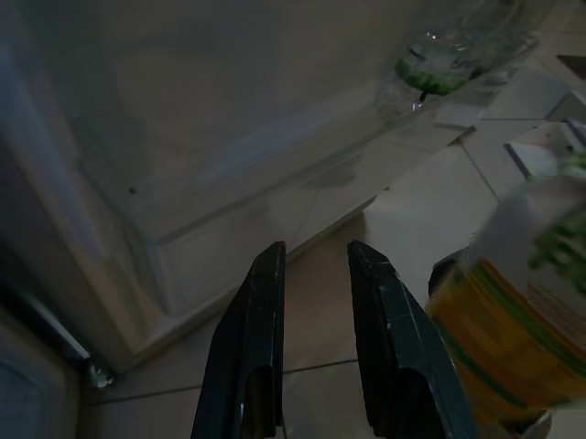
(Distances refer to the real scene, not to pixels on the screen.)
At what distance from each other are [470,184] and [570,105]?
1.784 feet

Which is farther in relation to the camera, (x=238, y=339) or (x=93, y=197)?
(x=93, y=197)

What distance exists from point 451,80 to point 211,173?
23.2 cm

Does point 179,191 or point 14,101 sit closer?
point 14,101

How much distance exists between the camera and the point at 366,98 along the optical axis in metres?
0.37

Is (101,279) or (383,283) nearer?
(383,283)

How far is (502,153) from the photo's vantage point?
0.95 meters

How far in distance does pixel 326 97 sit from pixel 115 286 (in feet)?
0.83

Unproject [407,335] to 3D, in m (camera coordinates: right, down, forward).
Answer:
(0.021, 0.022, 0.070)

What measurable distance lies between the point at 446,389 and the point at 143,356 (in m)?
0.50

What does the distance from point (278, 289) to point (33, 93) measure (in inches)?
5.71

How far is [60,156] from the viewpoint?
0.18 metres

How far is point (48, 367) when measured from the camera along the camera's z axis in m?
0.39

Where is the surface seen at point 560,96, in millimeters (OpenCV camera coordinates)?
(854, -392, 1185)

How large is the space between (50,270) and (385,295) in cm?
26.4

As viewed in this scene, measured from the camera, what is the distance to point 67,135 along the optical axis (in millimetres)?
176

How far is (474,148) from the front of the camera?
3.096 ft

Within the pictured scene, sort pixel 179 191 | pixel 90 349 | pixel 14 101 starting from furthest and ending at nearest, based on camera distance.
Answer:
pixel 90 349
pixel 179 191
pixel 14 101

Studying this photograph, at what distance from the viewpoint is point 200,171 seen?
0.949ft

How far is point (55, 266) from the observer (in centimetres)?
25.5

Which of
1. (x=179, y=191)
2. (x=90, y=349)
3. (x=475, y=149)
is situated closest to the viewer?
(x=179, y=191)

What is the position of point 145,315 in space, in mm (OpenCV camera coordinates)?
(-172, 111, 418)

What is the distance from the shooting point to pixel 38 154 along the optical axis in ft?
0.56
